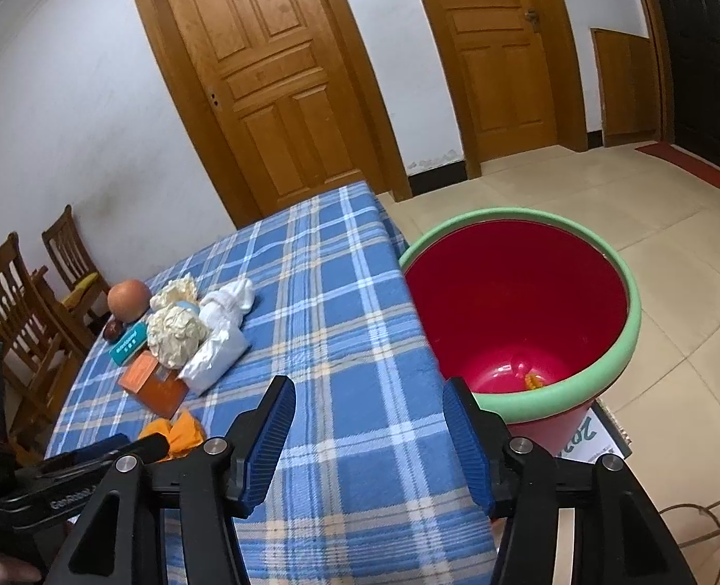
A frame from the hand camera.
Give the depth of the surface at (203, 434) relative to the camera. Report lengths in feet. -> About 0.7 feet from the camera.
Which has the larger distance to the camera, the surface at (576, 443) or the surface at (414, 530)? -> I'd go with the surface at (576, 443).
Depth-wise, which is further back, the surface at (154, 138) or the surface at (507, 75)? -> That's the surface at (507, 75).
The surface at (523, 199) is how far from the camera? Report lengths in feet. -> 4.5 feet or so.
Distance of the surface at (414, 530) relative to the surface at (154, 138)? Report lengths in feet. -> Roughly 6.1 feet.
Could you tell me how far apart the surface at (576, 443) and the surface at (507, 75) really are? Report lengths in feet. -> My estimate is 6.8 feet.
